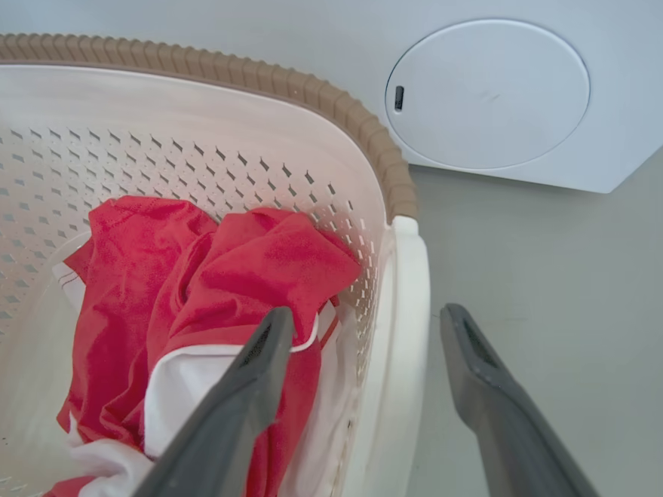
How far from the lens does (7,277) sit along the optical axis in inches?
9.25

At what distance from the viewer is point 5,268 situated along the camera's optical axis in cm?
23.4

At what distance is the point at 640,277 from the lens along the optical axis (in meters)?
0.240

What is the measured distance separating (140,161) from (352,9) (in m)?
0.143

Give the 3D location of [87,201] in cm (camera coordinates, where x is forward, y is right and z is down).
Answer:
(24.3, -15.0, -2.8)

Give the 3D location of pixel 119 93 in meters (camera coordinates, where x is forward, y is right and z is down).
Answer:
(0.190, -0.100, -0.073)

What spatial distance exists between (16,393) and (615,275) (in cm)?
39.3

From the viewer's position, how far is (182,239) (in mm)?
210

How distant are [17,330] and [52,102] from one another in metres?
0.140

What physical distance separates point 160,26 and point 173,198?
11.0 cm

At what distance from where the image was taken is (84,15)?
25.1 cm

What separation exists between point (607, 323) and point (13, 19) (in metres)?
0.444

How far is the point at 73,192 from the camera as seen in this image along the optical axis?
239mm

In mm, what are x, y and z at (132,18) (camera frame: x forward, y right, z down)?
(246, -121, -140)

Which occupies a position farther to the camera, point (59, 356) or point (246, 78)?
point (59, 356)

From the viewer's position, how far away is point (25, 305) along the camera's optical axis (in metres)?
0.241

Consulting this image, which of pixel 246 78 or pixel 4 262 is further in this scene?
pixel 4 262

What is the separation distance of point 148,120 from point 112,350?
4.62 inches

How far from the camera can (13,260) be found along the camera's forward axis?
236 mm

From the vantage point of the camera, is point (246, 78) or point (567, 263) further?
point (567, 263)

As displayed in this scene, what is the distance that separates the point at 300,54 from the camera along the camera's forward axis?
246mm
